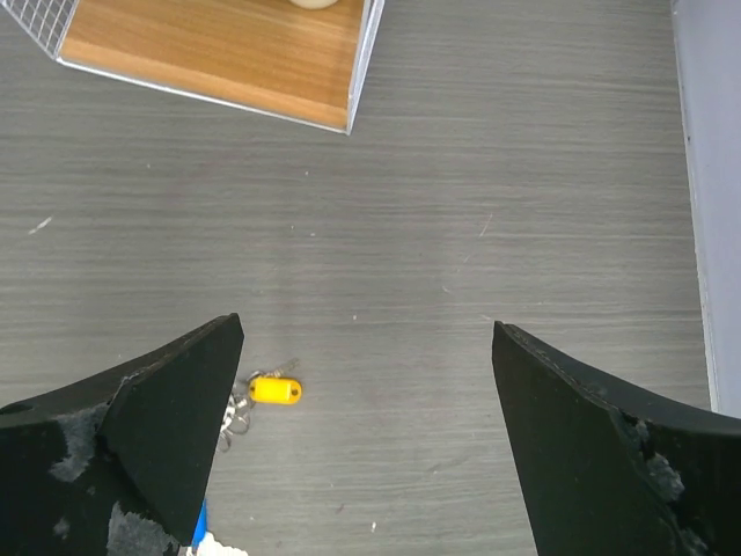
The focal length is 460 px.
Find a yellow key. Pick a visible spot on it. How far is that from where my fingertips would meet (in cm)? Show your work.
Where the fingertips would meet: at (363, 332), depth ≈ 14.9 cm
Yellow key: at (276, 390), depth ≈ 41.6 cm
Ahead = object depth - fingertip depth = 41.6 - 14.9 = 26.7 cm
Right of the fingertips ≈ -8.5 cm
Down from the fingertips ≈ 8.6 cm
Total distance = √(ahead² + right² + down²) = √(26.7² + (-8.5)² + 8.6²) = 29.3 cm
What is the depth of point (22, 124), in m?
0.44
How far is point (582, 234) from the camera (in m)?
0.48
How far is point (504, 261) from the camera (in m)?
0.47
